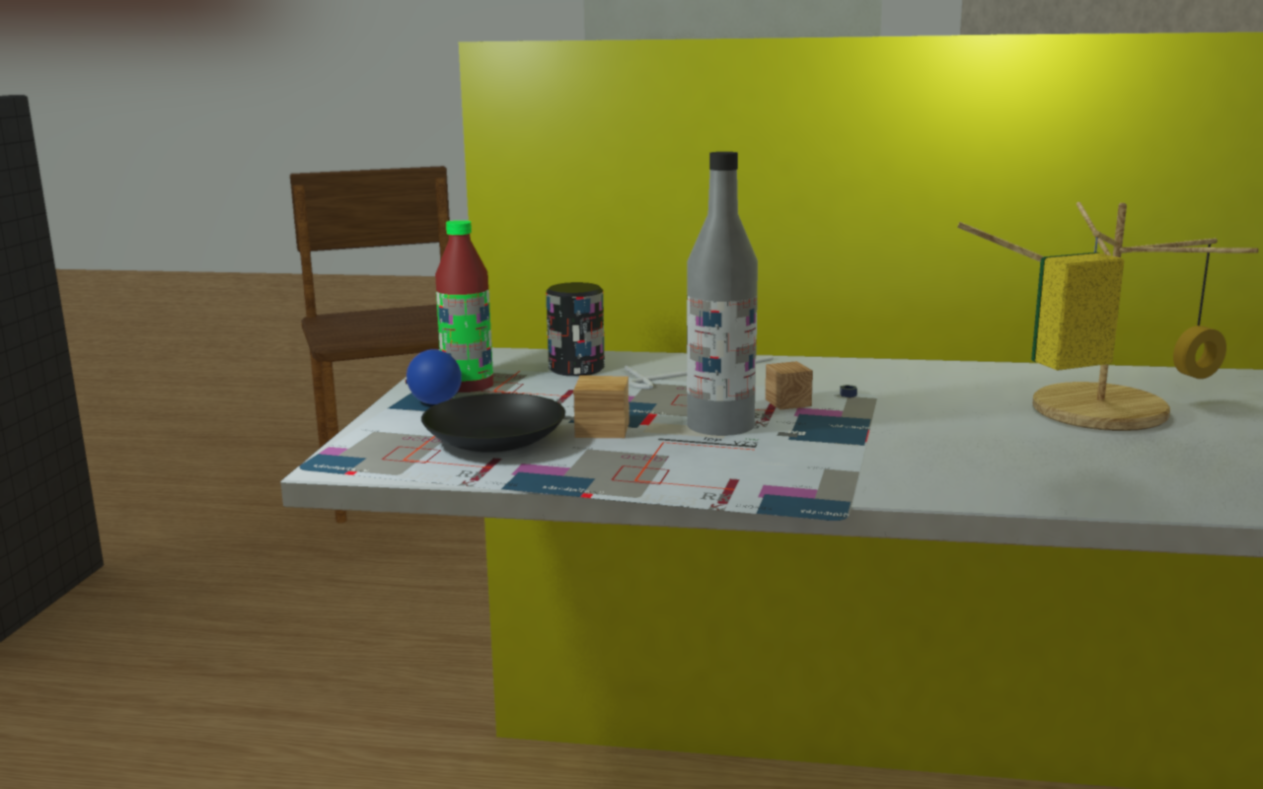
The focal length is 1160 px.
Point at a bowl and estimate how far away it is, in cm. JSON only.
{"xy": [493, 420], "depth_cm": 130.4}
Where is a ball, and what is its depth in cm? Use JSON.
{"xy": [433, 377], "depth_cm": 135.0}
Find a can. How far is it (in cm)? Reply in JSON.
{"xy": [575, 328], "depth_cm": 147.0}
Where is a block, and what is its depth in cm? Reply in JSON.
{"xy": [788, 385], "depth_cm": 134.3}
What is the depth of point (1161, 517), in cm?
104.1
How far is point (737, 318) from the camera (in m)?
1.229
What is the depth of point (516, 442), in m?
1.191
